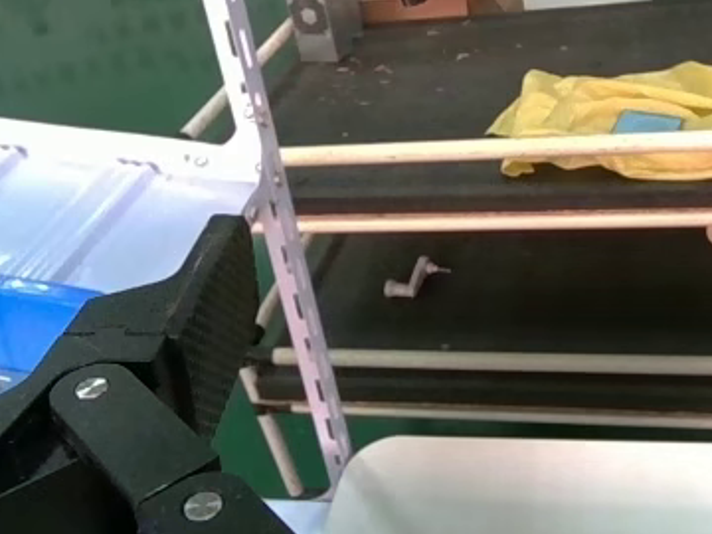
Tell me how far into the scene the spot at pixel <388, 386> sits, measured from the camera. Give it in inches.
Approximately 58.3in
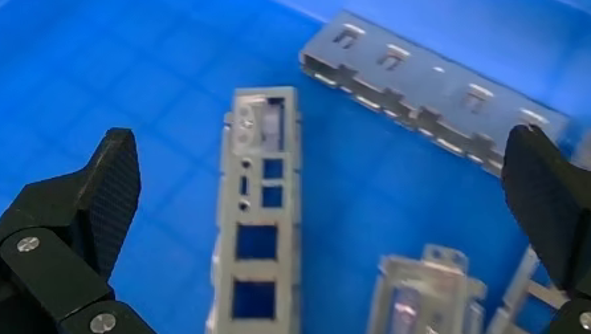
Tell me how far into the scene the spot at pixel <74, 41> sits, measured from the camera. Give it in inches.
Approximately 11.8in
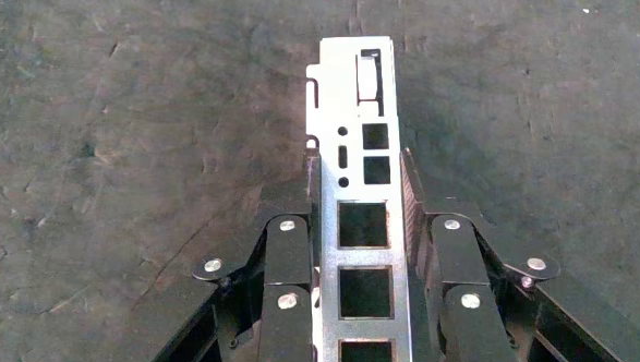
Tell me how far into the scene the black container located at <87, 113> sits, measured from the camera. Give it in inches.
Approximately 6.3in
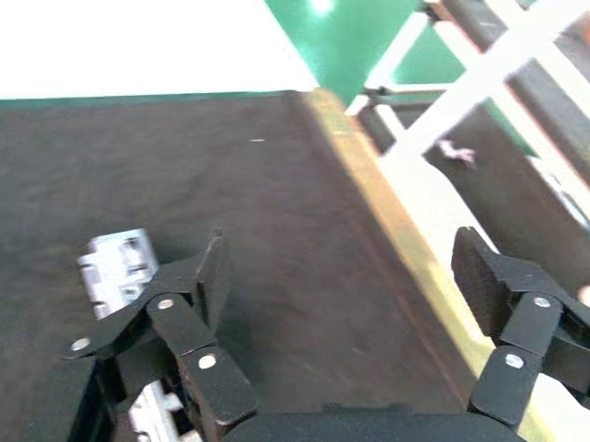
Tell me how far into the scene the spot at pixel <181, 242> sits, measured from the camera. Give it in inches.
Approximately 11.0in
